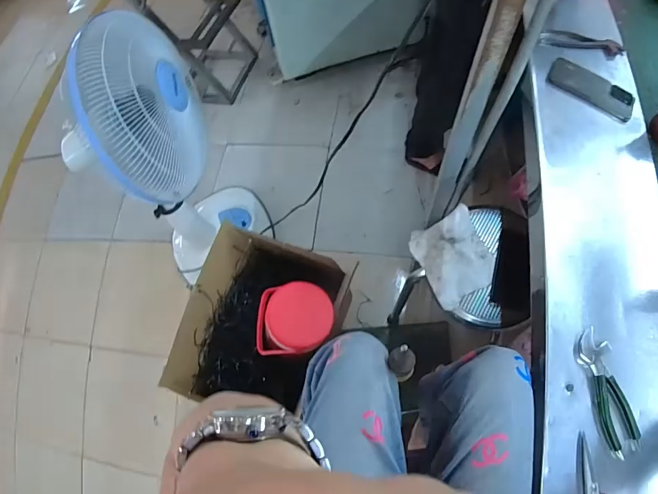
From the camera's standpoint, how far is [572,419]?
48.8 cm

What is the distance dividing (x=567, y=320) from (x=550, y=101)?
0.392 meters

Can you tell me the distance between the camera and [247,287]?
115.6 centimetres

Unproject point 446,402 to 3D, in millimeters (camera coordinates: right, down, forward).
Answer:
(164, 222, 582)

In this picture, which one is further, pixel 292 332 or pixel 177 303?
pixel 177 303

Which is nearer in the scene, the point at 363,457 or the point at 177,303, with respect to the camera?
the point at 363,457

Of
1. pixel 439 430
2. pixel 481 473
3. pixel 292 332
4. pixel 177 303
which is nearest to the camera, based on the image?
pixel 481 473

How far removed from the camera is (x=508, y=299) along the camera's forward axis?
839 mm

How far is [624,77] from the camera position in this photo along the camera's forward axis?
2.225ft

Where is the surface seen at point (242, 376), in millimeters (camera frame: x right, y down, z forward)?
(-227, 314, 1058)

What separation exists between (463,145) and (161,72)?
0.565 meters

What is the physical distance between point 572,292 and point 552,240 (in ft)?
0.272

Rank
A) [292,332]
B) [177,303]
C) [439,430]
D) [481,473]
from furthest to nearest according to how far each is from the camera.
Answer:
[177,303], [292,332], [439,430], [481,473]

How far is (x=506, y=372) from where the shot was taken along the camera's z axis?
528 mm

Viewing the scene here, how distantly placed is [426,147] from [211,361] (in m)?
0.924

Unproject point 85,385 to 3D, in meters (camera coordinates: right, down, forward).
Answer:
(-0.908, 0.449, 1.361)

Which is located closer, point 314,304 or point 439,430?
point 439,430

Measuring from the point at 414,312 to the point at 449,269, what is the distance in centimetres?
55.8

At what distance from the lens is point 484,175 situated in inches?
55.61

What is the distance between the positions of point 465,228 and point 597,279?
356 millimetres

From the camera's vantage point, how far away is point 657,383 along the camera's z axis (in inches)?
18.98

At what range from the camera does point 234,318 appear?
111.9cm

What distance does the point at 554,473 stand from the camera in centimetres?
46.6
